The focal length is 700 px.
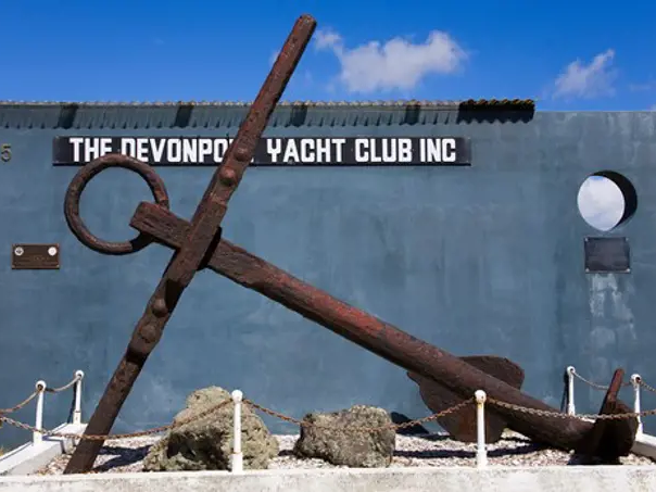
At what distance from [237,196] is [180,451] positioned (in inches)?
126

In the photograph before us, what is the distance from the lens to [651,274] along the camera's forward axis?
26.4 feet

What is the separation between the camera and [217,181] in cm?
477

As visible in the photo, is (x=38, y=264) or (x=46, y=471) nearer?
(x=46, y=471)

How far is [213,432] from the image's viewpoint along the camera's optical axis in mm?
5356

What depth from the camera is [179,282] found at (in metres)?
4.78

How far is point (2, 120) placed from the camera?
7.81 m

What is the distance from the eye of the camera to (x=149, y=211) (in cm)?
482

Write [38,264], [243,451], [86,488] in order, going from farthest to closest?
[38,264], [243,451], [86,488]

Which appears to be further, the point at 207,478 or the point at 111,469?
the point at 111,469

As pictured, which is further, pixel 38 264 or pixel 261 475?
pixel 38 264

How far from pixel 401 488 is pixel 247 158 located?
2.53m

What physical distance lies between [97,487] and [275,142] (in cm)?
444

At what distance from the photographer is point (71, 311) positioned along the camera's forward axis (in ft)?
25.2

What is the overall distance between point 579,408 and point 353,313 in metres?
3.93

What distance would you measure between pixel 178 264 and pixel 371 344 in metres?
1.54

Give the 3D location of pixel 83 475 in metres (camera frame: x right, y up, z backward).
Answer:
(-1.66, -1.55, -4.69)

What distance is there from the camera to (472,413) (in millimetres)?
6247

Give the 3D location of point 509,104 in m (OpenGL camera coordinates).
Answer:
(2.08, 1.62, -8.05)

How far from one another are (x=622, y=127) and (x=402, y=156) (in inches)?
102

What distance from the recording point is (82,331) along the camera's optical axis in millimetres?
7665

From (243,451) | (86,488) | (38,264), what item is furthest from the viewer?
(38,264)

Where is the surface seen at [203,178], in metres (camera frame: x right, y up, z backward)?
(-1.41, 0.76, -7.86)
